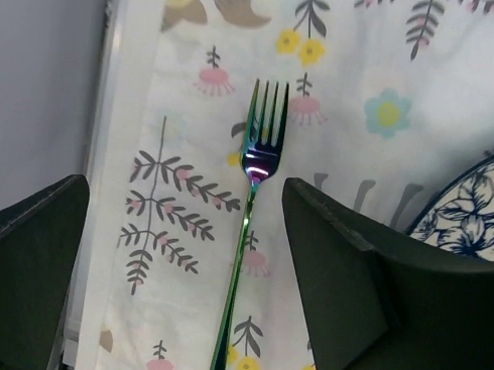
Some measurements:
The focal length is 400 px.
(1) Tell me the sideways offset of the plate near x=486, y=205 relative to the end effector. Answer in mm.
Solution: Close to 150 millimetres right.
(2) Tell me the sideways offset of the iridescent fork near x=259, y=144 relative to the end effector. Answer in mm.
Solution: Close to 40 millimetres right.
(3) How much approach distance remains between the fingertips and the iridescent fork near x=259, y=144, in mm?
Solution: The iridescent fork near x=259, y=144: 63 millimetres.
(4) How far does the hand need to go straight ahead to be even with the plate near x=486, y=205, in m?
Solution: About 0.018 metres along the axis.
